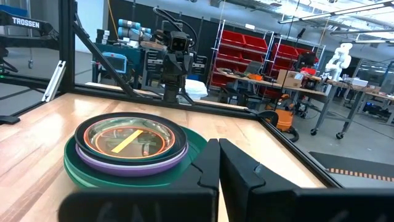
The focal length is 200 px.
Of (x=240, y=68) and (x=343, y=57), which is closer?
(x=343, y=57)

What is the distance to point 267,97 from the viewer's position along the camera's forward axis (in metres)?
3.324

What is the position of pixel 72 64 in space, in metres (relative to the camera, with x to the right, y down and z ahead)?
(-0.407, -0.156, 0.643)

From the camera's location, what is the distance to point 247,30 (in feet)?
12.225

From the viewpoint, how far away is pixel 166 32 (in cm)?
60.9

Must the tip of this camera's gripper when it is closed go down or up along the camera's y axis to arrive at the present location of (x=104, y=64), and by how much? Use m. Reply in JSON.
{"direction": "up", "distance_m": 0.174}

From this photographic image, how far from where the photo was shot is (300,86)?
3078 mm

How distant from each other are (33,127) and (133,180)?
1.026 ft

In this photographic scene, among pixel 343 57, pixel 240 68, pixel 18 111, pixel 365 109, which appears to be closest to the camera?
pixel 18 111

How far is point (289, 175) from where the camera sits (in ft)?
1.490

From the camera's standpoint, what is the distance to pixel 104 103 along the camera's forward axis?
2.090ft

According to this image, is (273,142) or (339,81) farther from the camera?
(339,81)

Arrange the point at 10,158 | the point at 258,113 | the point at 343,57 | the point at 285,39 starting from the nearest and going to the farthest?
the point at 10,158 → the point at 258,113 → the point at 343,57 → the point at 285,39

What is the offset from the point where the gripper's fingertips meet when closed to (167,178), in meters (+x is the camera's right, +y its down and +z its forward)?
(-0.055, 0.078, 0.181)

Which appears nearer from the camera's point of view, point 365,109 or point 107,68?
point 107,68

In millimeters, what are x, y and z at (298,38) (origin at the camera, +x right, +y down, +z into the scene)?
(2159, -1580, 4241)

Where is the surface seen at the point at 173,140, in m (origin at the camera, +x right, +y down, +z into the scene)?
(-0.041, 0.048, 0.348)

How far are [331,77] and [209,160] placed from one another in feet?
12.189

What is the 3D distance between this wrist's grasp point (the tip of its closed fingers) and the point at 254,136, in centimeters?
55.1

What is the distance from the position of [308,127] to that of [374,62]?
2620 mm

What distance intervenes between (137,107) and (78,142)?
0.377 m

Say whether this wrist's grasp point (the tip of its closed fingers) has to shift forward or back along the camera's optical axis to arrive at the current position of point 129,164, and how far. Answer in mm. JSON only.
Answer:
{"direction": "forward", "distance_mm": 162}

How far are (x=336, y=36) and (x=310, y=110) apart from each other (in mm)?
2168

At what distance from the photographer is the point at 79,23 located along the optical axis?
24.36 inches

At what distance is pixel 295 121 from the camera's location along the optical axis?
3916 mm

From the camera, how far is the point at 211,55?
3730 millimetres

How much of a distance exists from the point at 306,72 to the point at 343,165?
5.459 ft
